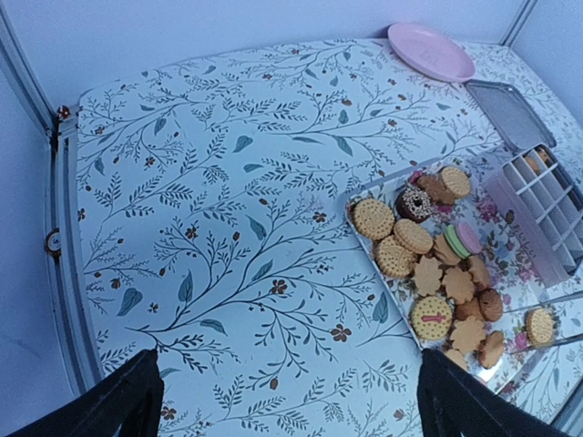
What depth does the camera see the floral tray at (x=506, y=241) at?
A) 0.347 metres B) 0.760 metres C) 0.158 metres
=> A) 0.347 metres
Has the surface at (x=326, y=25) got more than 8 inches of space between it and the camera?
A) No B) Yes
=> B) Yes
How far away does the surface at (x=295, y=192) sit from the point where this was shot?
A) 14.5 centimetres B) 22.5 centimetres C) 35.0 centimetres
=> C) 35.0 centimetres
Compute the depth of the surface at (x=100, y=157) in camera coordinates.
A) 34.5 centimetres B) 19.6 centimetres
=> A) 34.5 centimetres
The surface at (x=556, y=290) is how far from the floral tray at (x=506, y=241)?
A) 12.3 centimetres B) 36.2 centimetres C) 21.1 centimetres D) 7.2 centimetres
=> A) 12.3 centimetres
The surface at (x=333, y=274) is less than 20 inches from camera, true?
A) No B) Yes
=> B) Yes
